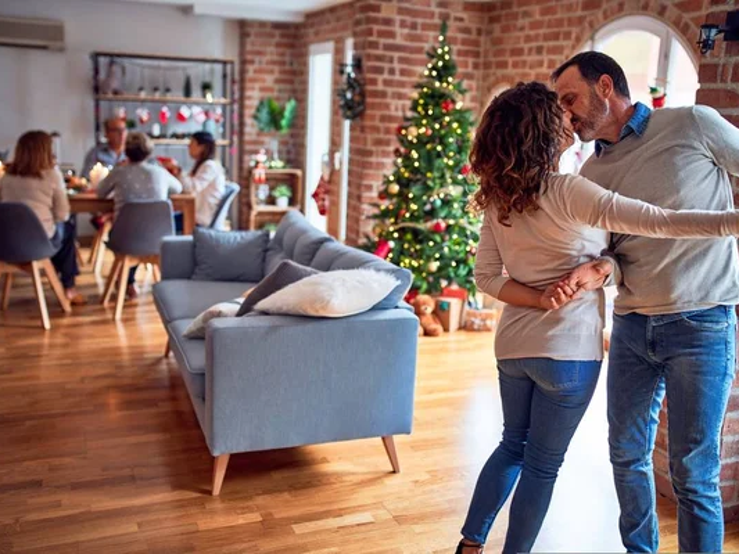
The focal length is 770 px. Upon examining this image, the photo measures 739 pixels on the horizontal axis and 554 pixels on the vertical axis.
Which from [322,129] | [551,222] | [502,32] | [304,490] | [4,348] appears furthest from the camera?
[322,129]

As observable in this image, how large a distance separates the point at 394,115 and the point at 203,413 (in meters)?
3.48

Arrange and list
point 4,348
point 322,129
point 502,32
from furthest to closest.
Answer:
1. point 322,129
2. point 502,32
3. point 4,348

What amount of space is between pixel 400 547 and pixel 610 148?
1.55 metres

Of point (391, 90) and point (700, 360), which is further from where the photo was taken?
point (391, 90)

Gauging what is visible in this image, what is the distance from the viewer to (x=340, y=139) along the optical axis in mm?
7270

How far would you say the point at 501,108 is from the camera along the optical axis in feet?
6.50

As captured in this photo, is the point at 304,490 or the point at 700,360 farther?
the point at 304,490

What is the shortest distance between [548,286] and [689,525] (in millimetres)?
795

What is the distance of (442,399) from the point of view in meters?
4.24

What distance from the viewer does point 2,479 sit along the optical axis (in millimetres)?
3112

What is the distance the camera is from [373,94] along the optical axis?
5.90m

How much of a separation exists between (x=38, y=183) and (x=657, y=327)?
4.42 meters

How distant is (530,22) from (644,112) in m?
3.62

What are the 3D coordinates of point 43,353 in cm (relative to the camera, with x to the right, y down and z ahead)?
(-196, 46, 468)

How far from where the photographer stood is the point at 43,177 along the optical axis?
5.25 m

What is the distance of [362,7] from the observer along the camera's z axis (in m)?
5.85

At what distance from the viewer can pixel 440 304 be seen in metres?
5.53

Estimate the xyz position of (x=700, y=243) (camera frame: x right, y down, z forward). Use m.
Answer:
(0.89, -0.09, 2.05)

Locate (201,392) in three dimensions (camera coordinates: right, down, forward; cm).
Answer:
(-69, 48, 320)

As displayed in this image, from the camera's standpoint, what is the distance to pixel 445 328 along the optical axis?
557 centimetres

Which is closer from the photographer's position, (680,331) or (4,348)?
(680,331)

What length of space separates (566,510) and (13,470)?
7.40 ft
